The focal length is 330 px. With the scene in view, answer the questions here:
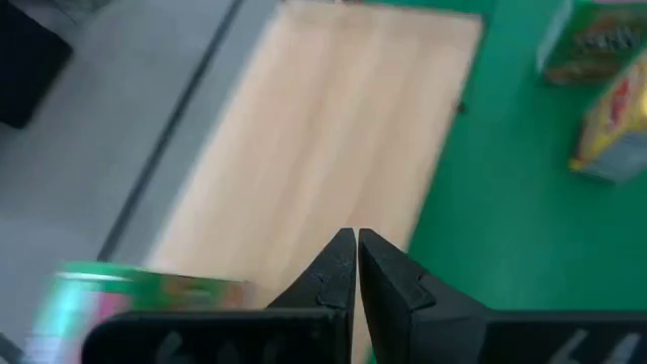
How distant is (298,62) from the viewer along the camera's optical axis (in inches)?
11.78

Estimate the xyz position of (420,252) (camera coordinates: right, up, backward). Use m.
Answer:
(0.104, -0.074, -0.362)

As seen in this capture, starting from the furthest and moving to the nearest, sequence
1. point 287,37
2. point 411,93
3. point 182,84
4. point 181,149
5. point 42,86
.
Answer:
point 42,86
point 182,84
point 181,149
point 287,37
point 411,93

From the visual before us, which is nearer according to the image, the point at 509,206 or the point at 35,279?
the point at 509,206

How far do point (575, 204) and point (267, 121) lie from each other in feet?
1.061

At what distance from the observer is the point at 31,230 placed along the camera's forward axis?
1684 mm

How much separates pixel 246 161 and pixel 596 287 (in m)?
0.351

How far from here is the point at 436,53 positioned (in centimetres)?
26.6

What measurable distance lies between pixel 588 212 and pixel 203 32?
1947 mm

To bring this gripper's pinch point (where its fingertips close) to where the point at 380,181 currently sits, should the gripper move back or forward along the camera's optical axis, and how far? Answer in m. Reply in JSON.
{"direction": "forward", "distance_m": 0.138}

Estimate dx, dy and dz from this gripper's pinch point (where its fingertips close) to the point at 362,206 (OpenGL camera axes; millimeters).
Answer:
(17, 3, -136)

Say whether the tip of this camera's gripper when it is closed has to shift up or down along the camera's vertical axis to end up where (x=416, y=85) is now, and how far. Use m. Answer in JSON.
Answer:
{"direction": "up", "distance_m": 0.099}

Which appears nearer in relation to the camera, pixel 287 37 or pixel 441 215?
pixel 287 37

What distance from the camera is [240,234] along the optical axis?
264 millimetres

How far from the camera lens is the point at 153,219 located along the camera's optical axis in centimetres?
149.9

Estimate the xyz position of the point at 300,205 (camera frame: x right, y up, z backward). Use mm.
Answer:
(-20, -16, -258)

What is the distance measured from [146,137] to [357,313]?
1.758m

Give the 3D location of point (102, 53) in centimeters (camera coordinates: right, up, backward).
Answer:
(-136.6, 80.7, -197.8)

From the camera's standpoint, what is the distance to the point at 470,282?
0.340m

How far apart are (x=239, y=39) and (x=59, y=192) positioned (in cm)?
124.5

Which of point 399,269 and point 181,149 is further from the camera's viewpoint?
point 181,149

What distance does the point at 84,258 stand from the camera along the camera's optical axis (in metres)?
1.540

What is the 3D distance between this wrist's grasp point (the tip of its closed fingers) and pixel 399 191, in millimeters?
139

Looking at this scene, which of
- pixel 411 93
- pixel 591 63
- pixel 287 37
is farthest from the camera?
pixel 591 63

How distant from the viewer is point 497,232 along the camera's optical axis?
0.348 metres

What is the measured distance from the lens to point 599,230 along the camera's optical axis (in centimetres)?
32.4

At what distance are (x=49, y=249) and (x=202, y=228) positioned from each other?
1.874 m
